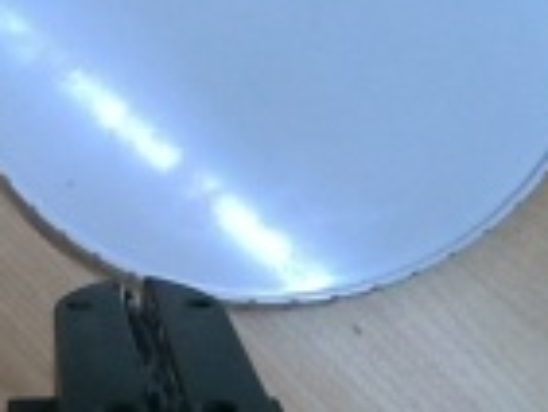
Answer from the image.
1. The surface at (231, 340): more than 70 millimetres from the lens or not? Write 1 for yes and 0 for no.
1
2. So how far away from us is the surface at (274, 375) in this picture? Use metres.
0.223 metres
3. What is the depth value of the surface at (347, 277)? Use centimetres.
21.6 centimetres
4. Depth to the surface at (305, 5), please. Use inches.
9.0 inches
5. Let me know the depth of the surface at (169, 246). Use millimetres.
210 millimetres
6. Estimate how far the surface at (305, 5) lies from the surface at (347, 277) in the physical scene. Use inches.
2.8 inches
